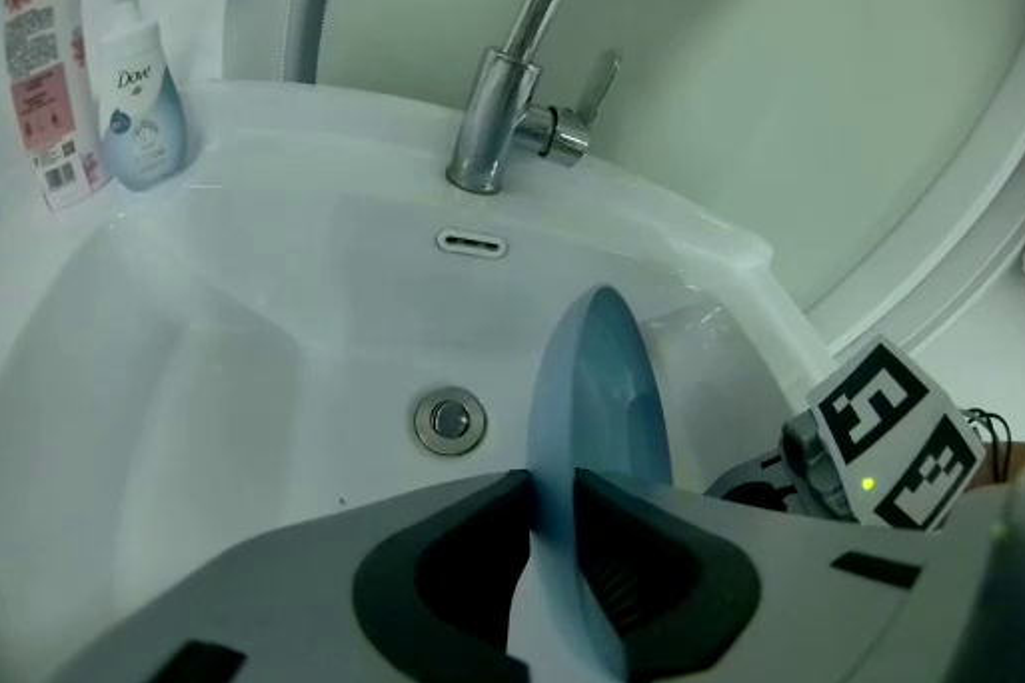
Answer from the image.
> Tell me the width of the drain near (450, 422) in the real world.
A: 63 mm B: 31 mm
A: 63 mm
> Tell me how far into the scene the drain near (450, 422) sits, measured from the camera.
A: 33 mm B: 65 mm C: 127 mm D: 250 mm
D: 250 mm
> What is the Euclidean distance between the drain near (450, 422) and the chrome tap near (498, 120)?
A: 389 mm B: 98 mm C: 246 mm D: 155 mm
C: 246 mm
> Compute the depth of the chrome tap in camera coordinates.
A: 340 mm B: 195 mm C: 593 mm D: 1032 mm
B: 195 mm
